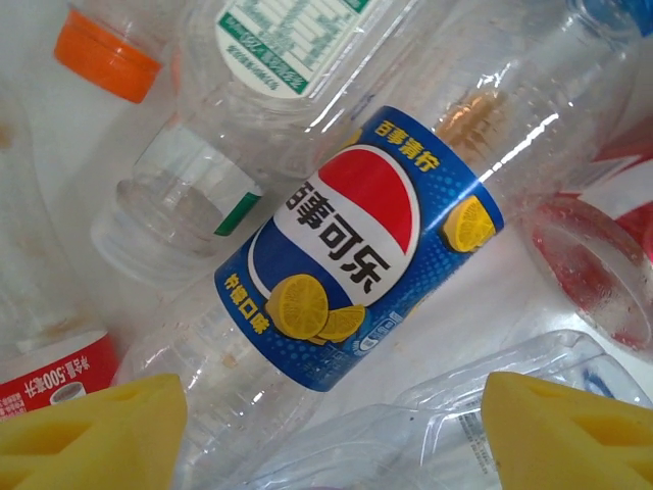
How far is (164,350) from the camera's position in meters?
0.129

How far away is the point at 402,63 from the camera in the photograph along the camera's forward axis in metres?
0.119

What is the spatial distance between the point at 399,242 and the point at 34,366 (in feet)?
0.395

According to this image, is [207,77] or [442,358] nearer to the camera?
[207,77]

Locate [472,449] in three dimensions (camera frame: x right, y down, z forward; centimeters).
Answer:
(6.1, 8.5, 16.6)

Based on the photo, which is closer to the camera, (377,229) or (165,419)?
(165,419)

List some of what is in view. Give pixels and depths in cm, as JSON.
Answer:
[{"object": "blue-labelled bottle", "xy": [362, 250], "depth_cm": 11.0}]

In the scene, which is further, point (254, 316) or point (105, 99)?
point (105, 99)

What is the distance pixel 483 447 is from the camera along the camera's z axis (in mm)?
166

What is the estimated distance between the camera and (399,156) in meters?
0.109

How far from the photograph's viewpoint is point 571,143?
12.4 cm

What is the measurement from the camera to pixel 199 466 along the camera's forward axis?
136 millimetres

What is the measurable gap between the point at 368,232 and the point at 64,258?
13.7 centimetres

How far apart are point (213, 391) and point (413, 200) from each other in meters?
0.085

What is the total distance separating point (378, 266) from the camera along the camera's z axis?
0.362 feet

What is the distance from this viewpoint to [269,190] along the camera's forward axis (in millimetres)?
132

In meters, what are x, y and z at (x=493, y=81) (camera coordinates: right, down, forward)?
(0.047, -0.046, 0.113)

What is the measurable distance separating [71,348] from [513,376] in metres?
0.138
